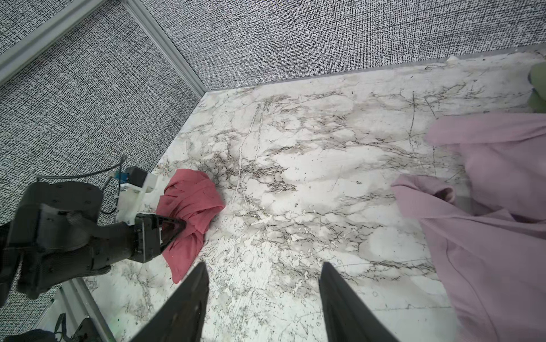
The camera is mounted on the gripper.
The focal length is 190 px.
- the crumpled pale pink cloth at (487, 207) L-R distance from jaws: 26.7 centimetres to the right
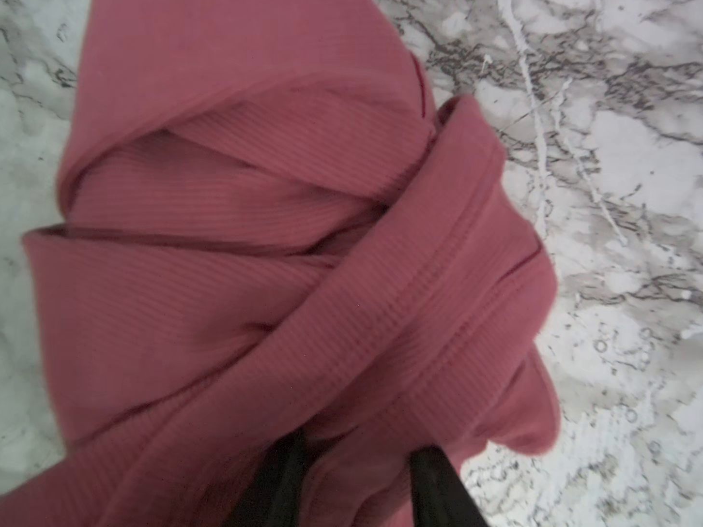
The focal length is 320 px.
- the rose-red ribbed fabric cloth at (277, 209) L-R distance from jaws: 1.7 centimetres to the left
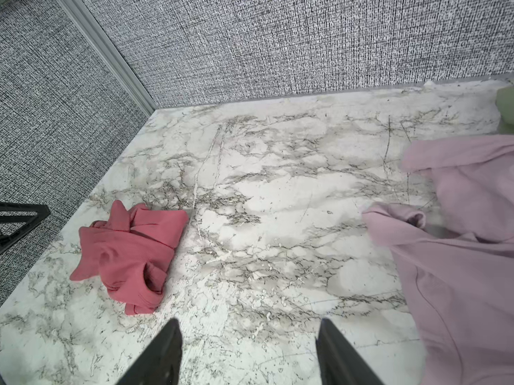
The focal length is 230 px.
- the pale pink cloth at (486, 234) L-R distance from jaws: 23.2 centimetres to the right
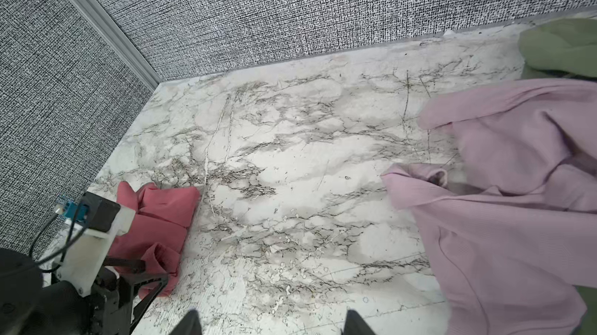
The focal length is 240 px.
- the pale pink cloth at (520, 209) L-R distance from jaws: 19.4 centimetres to the right
